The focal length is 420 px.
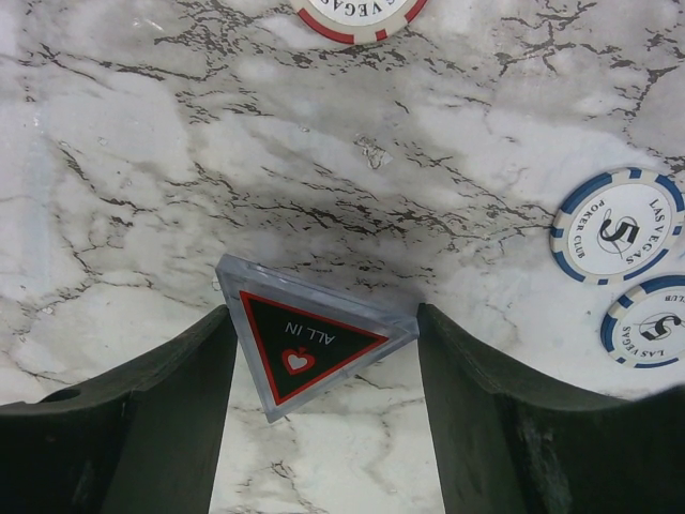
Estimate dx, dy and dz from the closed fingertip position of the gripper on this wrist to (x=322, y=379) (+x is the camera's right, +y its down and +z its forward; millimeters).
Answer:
(-2, 24, 4)

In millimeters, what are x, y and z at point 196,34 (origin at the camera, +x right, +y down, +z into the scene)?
(-39, -59, 110)

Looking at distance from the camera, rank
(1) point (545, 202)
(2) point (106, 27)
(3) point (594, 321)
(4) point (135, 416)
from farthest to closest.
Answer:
(3) point (594, 321)
(1) point (545, 202)
(2) point (106, 27)
(4) point (135, 416)

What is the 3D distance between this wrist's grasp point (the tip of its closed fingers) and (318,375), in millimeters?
23

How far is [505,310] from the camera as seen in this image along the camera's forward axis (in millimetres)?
150

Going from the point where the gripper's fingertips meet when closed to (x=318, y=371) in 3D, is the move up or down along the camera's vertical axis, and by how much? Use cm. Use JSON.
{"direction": "down", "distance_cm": 2.0}

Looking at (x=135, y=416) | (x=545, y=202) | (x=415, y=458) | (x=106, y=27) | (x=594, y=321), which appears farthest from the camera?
(x=415, y=458)

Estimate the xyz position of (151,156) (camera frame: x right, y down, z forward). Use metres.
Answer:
(-0.058, -0.031, 0.125)

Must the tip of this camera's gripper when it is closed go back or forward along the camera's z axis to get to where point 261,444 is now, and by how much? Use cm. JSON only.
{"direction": "forward", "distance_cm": 3.8}

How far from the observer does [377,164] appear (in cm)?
12.6

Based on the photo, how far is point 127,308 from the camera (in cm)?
15.2

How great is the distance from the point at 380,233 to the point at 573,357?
92 millimetres

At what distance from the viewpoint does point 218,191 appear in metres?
0.130

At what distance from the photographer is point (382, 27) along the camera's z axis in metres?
0.106

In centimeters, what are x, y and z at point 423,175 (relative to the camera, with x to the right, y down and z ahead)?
(2.4, -2.5, 12.7)

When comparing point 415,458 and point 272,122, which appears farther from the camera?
point 415,458

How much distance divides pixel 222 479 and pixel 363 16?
20.1 cm

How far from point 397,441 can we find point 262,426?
0.195ft

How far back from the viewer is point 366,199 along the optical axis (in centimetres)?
13.1

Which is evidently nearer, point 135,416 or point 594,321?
point 135,416

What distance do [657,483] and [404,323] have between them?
10.8cm

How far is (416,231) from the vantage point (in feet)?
0.447

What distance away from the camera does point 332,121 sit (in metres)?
0.120

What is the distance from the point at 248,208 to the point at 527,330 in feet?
0.356

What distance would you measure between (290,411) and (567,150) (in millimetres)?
134

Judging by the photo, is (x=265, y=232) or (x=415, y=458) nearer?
(x=265, y=232)

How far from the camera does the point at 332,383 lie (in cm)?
15.5
